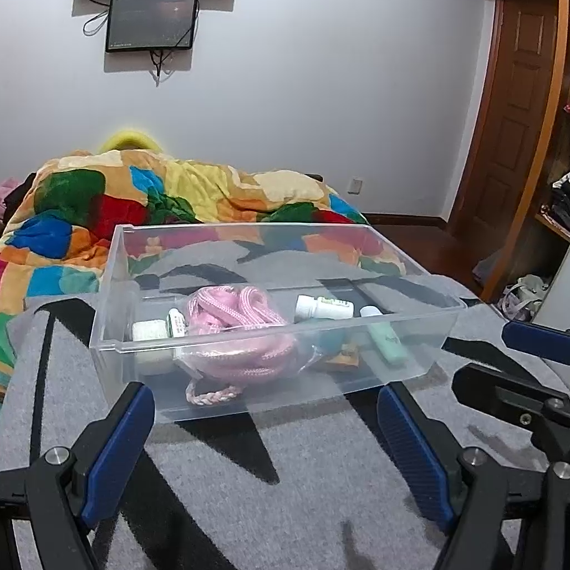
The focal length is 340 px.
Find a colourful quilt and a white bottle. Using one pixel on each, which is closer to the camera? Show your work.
Colourful quilt: pixel (52, 249), depth ≈ 53.5 cm
White bottle: pixel (311, 307), depth ≈ 28.6 cm
Comparison: 28.6 < 53.5
Closer: white bottle
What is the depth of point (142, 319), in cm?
28.8
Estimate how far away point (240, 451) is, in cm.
19.4
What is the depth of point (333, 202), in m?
0.882
